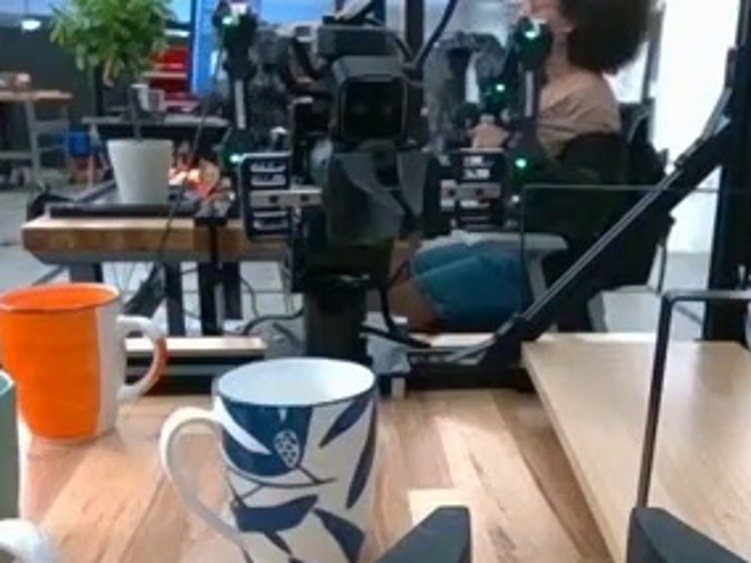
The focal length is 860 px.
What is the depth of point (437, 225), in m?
0.587
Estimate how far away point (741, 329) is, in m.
0.799
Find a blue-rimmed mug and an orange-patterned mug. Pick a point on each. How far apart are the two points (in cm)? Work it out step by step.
Blue-rimmed mug: pixel (292, 416), depth: about 41.3 cm
Orange-patterned mug: pixel (62, 329), depth: about 59.9 cm
Difference in the image plane: about 21.2 cm
Depth difference = 59.9 - 41.3 = 18.6 cm
Straight-line distance = sqrt(difference in the image plane^2 + depth difference^2) = sqrt(21.2^2 + 18.6^2) = 28.2 cm
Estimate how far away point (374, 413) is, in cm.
44.8
